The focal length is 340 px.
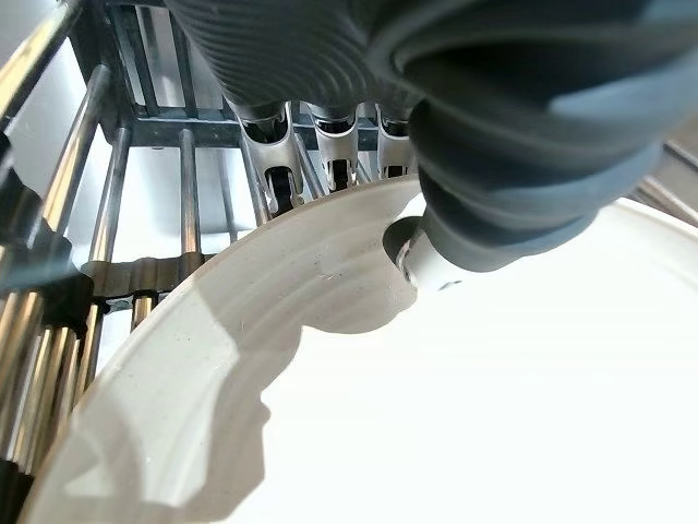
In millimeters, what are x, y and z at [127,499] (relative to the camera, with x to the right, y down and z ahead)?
(-61, 58, 91)

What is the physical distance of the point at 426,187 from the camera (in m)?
0.070

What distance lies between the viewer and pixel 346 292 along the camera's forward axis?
132mm

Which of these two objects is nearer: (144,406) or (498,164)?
(498,164)

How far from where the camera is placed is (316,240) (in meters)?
0.122

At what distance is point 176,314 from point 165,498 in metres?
0.052

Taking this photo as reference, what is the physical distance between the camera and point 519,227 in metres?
0.062

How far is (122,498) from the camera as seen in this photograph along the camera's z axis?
3.53 inches

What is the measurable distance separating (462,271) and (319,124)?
87 mm

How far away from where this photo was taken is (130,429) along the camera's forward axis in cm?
9.4

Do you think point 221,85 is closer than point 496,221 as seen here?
No

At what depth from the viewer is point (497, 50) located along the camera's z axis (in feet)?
0.151

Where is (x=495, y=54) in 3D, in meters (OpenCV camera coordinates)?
(0.018, -0.030, 0.046)

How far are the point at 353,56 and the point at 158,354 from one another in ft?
0.306

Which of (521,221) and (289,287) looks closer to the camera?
(521,221)

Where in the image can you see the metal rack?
(130,197)

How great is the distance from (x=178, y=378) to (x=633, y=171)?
11.9cm

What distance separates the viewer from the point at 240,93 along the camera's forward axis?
0.086 m
